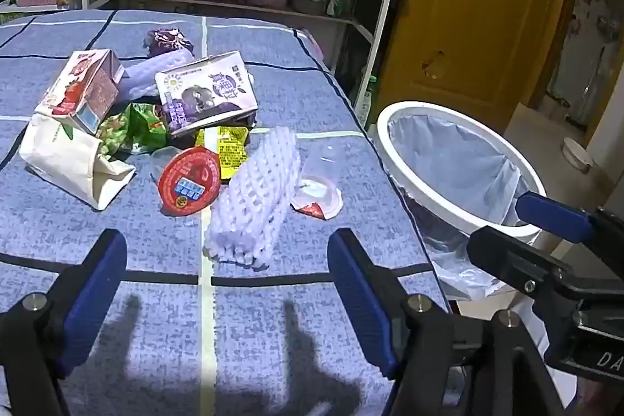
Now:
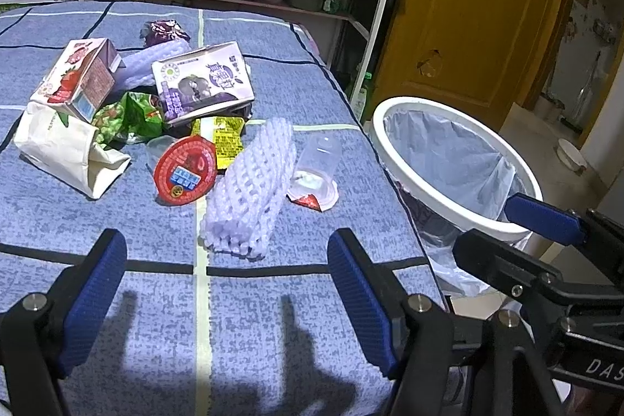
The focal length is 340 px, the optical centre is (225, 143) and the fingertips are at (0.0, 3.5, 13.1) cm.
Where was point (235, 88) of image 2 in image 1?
[238, 98]
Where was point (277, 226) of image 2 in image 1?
[281, 235]
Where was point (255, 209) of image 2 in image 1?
[259, 218]
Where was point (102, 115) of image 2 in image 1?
[106, 126]
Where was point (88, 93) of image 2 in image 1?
[92, 104]
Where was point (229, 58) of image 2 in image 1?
[232, 67]
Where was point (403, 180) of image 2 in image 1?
[408, 186]
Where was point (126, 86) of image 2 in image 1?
[130, 97]
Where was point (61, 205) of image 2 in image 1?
[67, 216]
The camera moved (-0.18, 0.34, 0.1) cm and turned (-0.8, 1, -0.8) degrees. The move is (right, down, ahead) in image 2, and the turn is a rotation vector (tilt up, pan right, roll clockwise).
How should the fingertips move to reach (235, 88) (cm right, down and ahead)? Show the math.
Match in image 1: (238, 98)
Lens distortion: small
With the camera's turn undone = (238, 98) rotated by (0.8, -1, 0.8) degrees = (233, 93)
Shift in y = 93 - 88 = 5 px, too small to triangulate
Depth ≈ 25.9 cm
Right of the camera = (x - centre x) · depth / focal length = (235 - 225) · 25.9 / 340 = 0.8 cm
Down from the camera = (y - centre y) · depth / focal length = (88 - 143) · 25.9 / 340 = -4.2 cm
Offset = (right, down, depth) - fingertips = (0.8, -4.2, 25.9) - (0.0, 3.5, 13.1) = (0.8, -7.7, 12.8) cm
Between the fingers? no
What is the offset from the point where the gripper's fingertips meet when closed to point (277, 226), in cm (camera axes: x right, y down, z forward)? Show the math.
Match in image 1: (281, 235)
Lens distortion: small
With the camera's turn undone = (281, 235) rotated by (0.8, -1, 0.8) degrees = (273, 230)
Shift in x = 273 - 277 = -4 px, too small to triangulate
Depth ≈ 21.2 cm
Right of the camera = (x - centre x) · depth / focal length = (277 - 225) · 21.2 / 340 = 3.2 cm
Down from the camera = (y - centre y) · depth / focal length = (226 - 143) · 21.2 / 340 = 5.2 cm
Offset = (right, down, depth) - fingertips = (3.2, 5.2, 21.2) - (0.0, 3.5, 13.1) = (3.2, 1.7, 8.1) cm
Between the fingers? no
